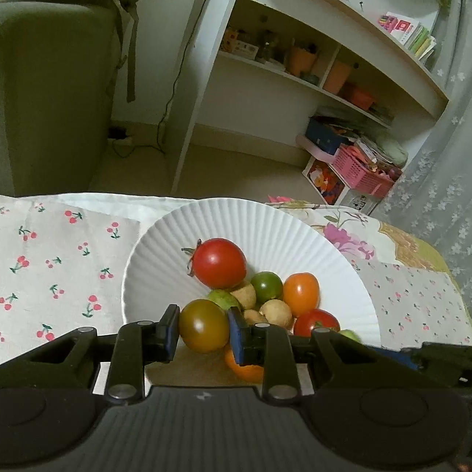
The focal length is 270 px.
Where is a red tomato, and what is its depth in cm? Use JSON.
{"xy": [219, 263], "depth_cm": 18.8}
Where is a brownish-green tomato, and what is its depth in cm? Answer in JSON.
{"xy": [204, 325], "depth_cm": 13.5}
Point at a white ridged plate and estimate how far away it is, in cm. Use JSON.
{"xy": [248, 226], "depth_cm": 25.0}
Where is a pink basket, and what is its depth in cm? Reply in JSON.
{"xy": [361, 172], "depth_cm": 91.0}
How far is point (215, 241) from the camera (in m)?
0.195
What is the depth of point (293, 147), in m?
1.231
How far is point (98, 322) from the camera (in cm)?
18.2
